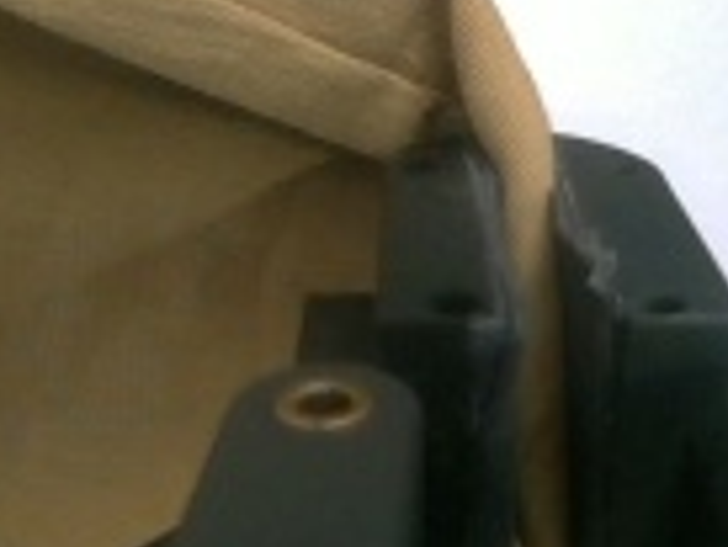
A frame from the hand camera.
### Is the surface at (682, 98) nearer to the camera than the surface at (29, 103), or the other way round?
the surface at (29, 103)

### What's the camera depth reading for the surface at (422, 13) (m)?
0.129 meters

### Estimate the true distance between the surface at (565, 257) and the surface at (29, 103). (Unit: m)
0.083 meters

